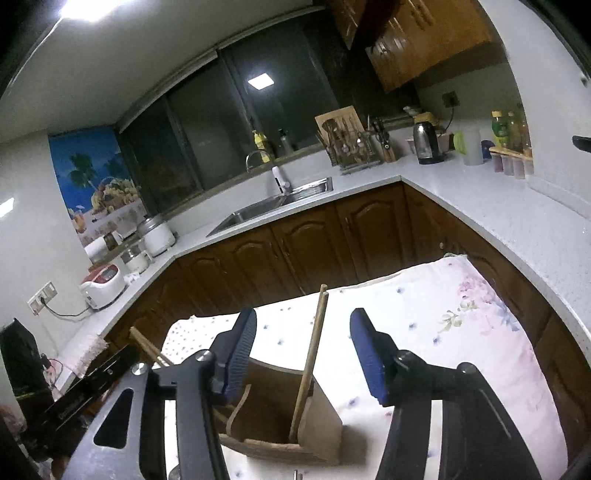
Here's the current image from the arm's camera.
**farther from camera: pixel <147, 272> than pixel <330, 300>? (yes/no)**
yes

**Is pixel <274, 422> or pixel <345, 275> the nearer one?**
pixel <274, 422>

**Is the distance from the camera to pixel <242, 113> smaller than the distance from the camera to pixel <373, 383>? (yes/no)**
no

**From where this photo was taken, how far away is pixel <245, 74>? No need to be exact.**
~1.4 m

